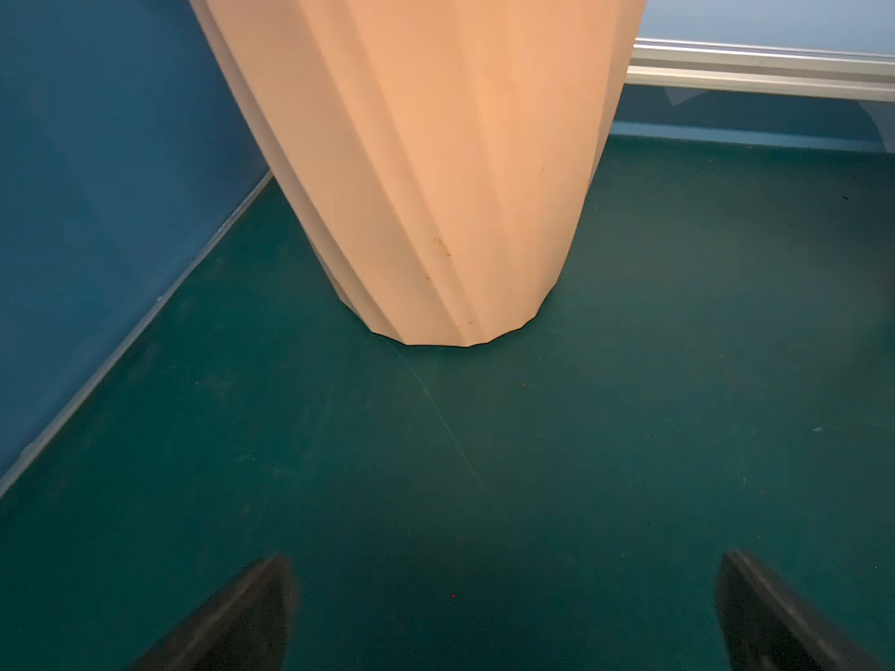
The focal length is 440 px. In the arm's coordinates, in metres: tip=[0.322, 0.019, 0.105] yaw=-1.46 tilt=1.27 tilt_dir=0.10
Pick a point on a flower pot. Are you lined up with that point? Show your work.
Flower pot: pixel (424, 62)
Where the gripper would land, going straight down: (502, 654)
Gap right in the image ≈ -0.025 m
Gap up in the image ≈ 0.100 m
Image right, in the arm's axes = (cos(yaw), sin(yaw)) = (cos(-1.46), sin(-1.46)) = (0.111, -0.994)
Image up, in the arm's axes = (-sin(yaw), cos(yaw)) = (0.994, 0.111)
Move = gap right × image right + gap up × image up = -0.025 × (0.111, -0.994) + 0.100 × (0.994, 0.111) = (0.097, 0.036) m
Target = tip + move = (0.322, 0.019) + (0.097, 0.036) = (0.419, 0.055) m
Distance to move = √(0.097² + 0.036²) = 0.103 m
Lined up (within 0.02 m)? 0.103 ≥ 0.02, so no
